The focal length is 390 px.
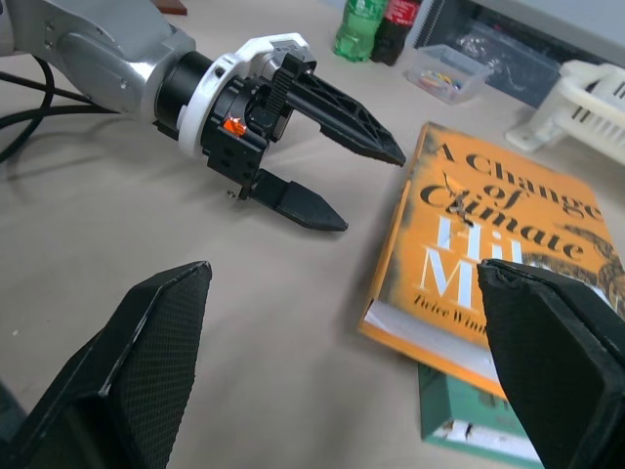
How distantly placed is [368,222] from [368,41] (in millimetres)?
369

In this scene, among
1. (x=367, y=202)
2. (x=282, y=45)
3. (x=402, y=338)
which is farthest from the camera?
(x=367, y=202)

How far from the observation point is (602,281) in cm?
24.7

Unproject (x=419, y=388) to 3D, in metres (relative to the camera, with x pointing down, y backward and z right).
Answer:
(0.095, -0.230, 0.067)

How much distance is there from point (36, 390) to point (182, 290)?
15.2 cm

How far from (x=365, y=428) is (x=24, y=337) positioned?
0.184 meters

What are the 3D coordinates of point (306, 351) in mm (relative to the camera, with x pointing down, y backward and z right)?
(71, -229, -1)

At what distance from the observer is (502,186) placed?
0.306 meters

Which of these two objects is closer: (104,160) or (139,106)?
(139,106)

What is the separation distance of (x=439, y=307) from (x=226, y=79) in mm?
174

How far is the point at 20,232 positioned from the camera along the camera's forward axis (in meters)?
0.236

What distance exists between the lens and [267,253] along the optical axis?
0.274 m

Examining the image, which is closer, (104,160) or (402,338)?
(402,338)

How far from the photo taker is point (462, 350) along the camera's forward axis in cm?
19.7

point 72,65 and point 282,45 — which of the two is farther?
point 282,45

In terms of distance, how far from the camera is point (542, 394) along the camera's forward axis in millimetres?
70

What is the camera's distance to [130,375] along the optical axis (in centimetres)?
6.1

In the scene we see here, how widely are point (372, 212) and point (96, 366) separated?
29.7cm

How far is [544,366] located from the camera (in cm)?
6.9

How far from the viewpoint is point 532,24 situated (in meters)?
0.747

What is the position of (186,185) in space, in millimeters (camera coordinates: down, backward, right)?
(-36, -301, -96)

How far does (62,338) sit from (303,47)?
9.54 inches

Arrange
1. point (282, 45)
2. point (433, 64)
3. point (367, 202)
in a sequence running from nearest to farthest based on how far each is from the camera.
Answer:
point (282, 45)
point (367, 202)
point (433, 64)
